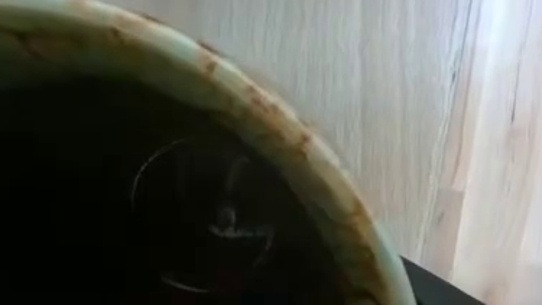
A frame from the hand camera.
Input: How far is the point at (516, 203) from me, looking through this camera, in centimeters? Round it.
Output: about 30 centimeters
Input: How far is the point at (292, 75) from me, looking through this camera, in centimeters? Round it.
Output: about 30 centimeters
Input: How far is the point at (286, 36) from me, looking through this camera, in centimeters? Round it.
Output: about 30 centimeters
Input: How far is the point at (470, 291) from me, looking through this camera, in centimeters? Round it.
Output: about 31 centimeters
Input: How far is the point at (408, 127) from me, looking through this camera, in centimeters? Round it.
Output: about 30 centimeters
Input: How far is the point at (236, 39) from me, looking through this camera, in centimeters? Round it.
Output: about 31 centimeters
